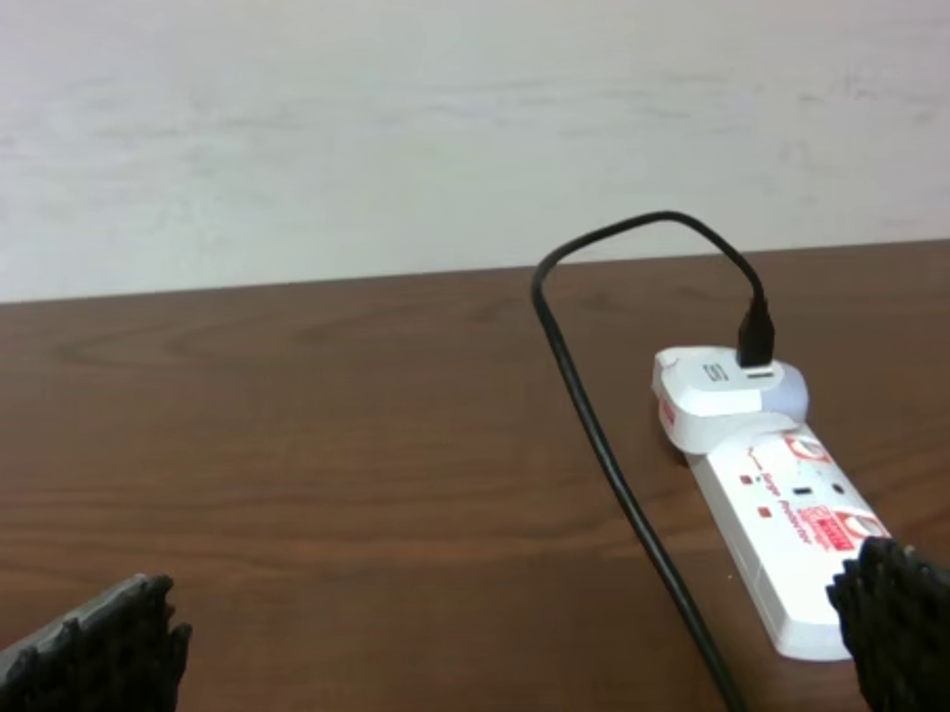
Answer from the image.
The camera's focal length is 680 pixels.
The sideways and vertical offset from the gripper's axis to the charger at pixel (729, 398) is 119 mm right and 78 mm down.
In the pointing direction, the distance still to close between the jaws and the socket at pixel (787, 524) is 171 mm.
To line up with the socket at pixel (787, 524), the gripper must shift right.
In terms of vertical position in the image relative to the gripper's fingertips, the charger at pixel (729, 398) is further up.
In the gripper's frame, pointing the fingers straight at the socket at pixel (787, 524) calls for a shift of 132 mm right and 112 mm down.
